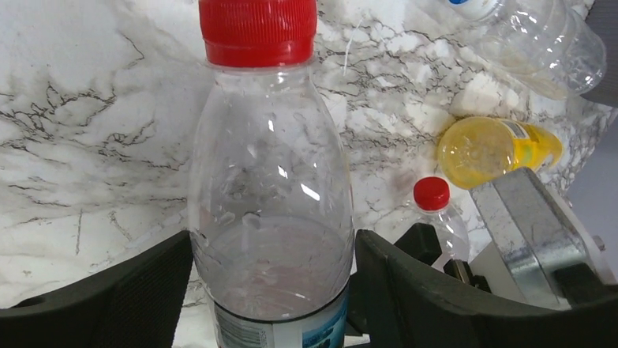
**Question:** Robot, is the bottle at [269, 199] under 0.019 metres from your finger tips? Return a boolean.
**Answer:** false

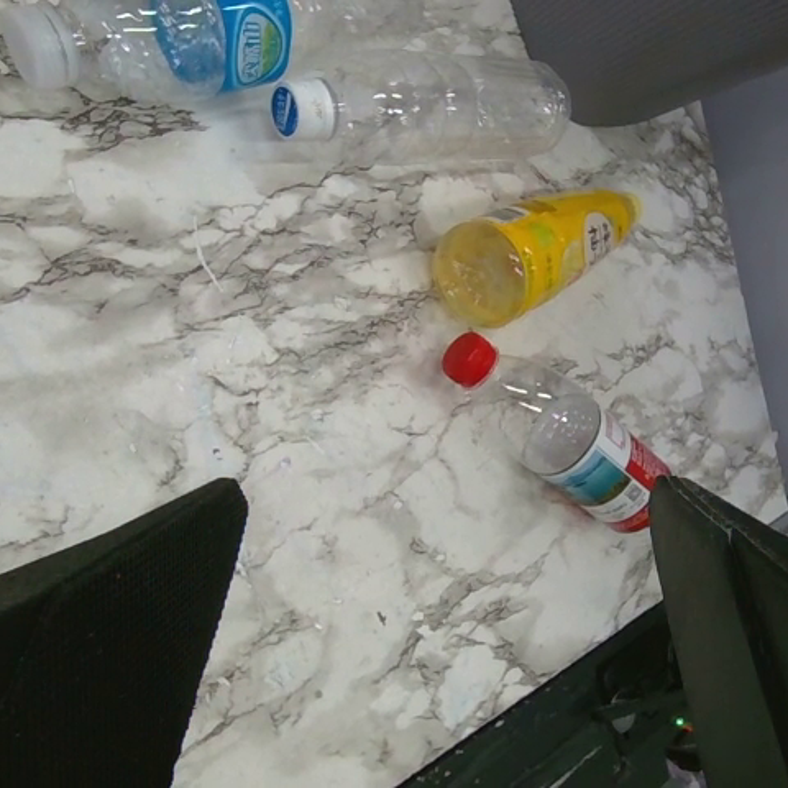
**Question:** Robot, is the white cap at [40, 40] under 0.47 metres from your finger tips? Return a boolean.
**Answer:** true

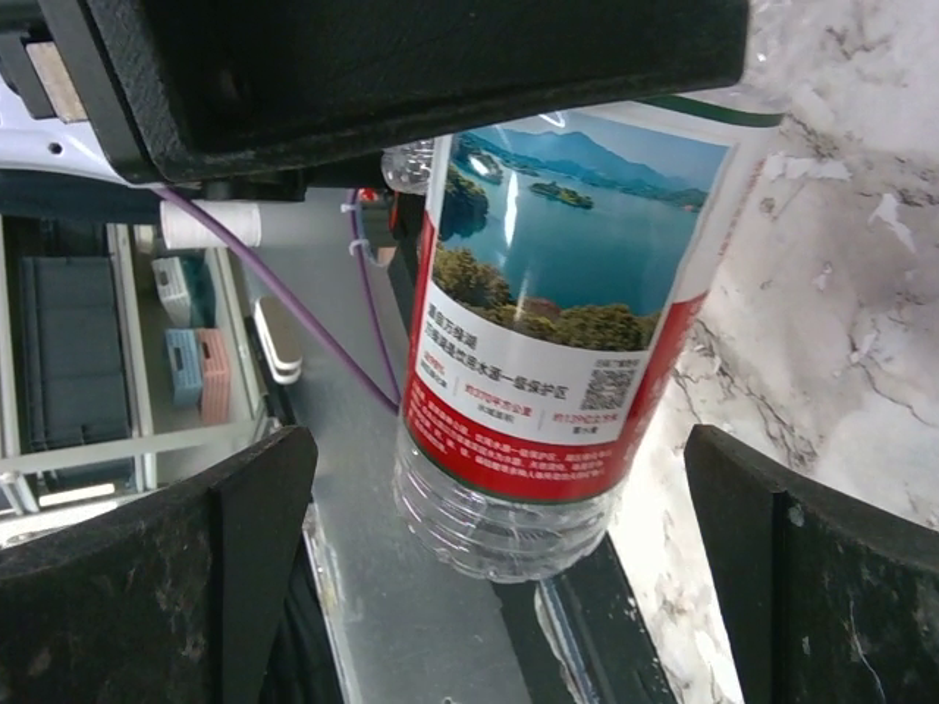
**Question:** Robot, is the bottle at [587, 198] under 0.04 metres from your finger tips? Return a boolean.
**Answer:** false

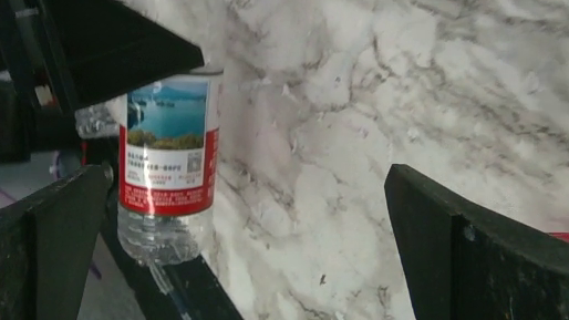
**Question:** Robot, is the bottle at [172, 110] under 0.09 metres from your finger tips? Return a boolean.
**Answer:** false

